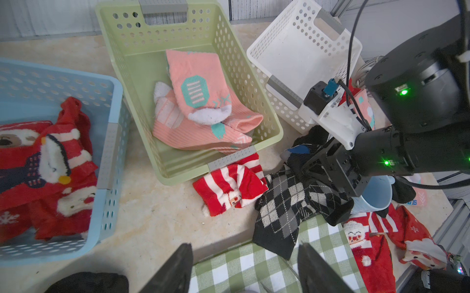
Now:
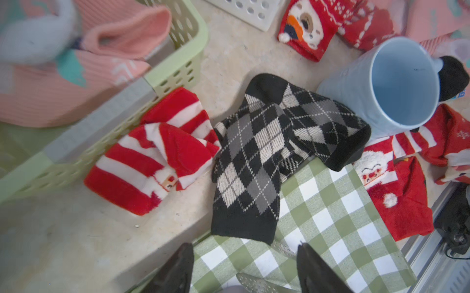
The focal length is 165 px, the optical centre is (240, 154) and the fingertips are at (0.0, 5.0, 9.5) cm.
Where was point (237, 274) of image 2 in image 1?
[258, 282]
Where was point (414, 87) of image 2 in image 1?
[379, 187]
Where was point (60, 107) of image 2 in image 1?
[197, 143]
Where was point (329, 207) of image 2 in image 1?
[325, 252]
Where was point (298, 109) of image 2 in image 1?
[313, 181]
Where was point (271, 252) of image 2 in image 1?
[282, 273]
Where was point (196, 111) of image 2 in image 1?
[255, 164]
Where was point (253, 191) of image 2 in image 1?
[283, 221]
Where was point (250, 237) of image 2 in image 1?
[275, 252]
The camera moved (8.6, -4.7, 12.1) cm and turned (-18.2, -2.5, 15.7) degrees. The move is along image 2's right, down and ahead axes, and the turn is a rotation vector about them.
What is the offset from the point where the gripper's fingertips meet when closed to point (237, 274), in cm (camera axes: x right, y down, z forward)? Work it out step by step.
In image 1: (258, 282)
Lens distortion: small
Without the rotation = (258, 282) rotated by (18.2, 2.5, -15.7) degrees = (284, 205)
Disparity in y = 205 - 274 = -69 px
Pixels from centre = 205 - 154 = 51 px
Depth = (focal length · move down - pixels from centre · move ahead) / disparity = (165 · (-4.7) - 51 · 12.1) / (-69) = (-775.5 - 617.1) / (-69) = -1392.6 / (-69) = 20.2 cm
Right of the camera ≈ -0.4 cm
Down from the camera ≈ 13.8 cm
Offset = (right, down, depth) - fingertips = (-0.4, 13.8, 20.2) - (0.0, 5.0, 9.5) = (-0.4, 8.8, 10.7) cm
If I closed now, would that point be between the fingertips? no
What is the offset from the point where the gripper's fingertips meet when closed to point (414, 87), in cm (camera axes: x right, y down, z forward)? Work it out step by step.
In image 1: (379, 187)
Lens distortion: small
Without the rotation = (379, 187) rotated by (18.2, 2.5, -15.7) degrees = (392, 92)
Disparity in x = 392 - 414 = -22 px
Pixels from centre = 392 - 240 = 152 px
Depth = (focal length · move right - pixels from centre · move ahead) / disparity = (165 · 8.6 - 152 · 12.1) / (-22) = (1419 - 1839.2) / (-22) = -420.2 / (-22) = 19.1 cm
Right of the camera ≈ 20.2 cm
Down from the camera ≈ -7.5 cm
Offset = (right, down, depth) - fingertips = (20.2, -7.5, 19.1) - (0.0, 5.0, 9.5) = (20.2, -12.5, 9.6) cm
If I closed now, would that point be between the fingertips? no
